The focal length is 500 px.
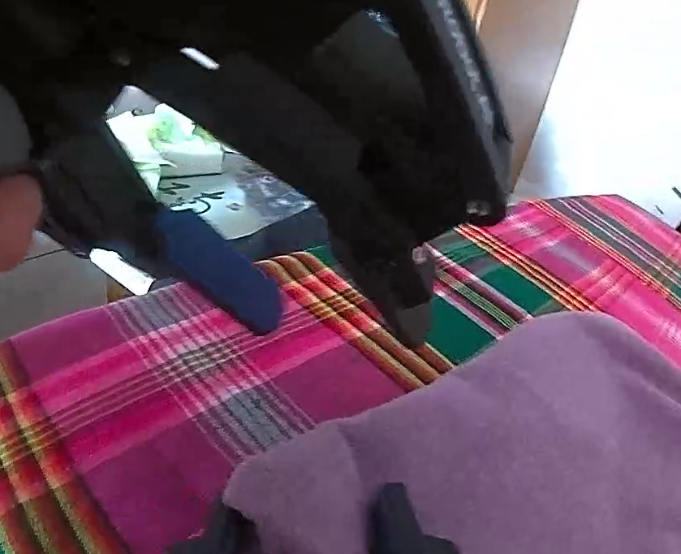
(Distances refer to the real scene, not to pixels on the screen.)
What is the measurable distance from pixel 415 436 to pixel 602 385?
0.294ft

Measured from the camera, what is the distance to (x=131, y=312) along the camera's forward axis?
0.20 metres

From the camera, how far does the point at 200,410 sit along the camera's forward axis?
0.555ft

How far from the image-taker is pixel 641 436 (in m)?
0.16

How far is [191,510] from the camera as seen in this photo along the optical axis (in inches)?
5.28

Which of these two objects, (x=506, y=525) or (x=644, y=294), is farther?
(x=644, y=294)

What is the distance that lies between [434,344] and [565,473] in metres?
0.11

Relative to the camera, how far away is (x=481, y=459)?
136 millimetres

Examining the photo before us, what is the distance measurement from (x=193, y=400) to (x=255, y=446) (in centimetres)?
2.9

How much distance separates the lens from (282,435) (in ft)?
0.56

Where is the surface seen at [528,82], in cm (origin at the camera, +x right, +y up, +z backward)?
(52.8, 56.7, -127.8)

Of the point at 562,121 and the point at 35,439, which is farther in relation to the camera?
the point at 562,121

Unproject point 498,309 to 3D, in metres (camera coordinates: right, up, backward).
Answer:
(0.088, -0.016, -0.268)

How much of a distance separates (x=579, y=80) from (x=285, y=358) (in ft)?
4.97

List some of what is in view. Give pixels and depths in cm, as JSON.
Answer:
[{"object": "purple garment", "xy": [601, 473], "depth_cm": 14.2}, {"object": "plaid blanket", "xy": [171, 383], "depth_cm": 17.6}]

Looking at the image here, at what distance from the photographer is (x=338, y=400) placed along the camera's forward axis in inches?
7.62

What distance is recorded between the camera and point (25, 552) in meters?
0.10
